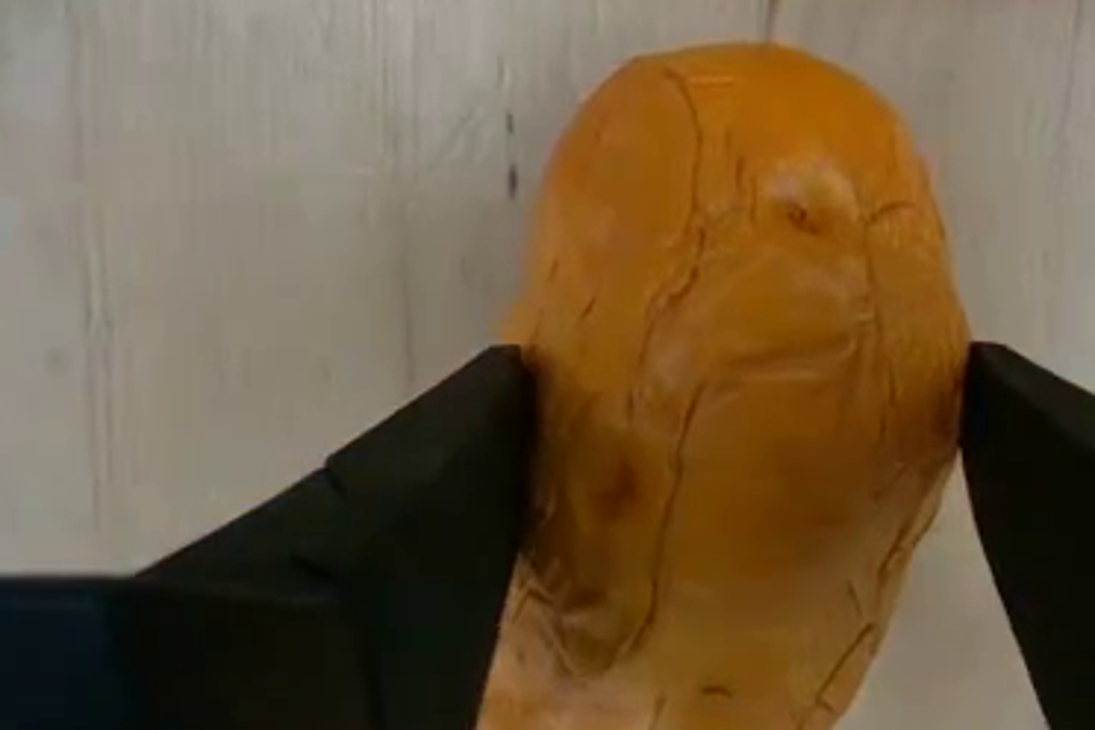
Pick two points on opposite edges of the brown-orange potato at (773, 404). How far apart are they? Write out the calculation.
Physical size ≈ 4.2 cm
Edge pixels: (538, 387), (958, 418)
Size in pixels = √((958 - 538)² + (418 - 387)²) = 421 px
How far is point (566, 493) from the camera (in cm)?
9.0
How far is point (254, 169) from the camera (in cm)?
10.8
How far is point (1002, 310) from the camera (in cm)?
11.9
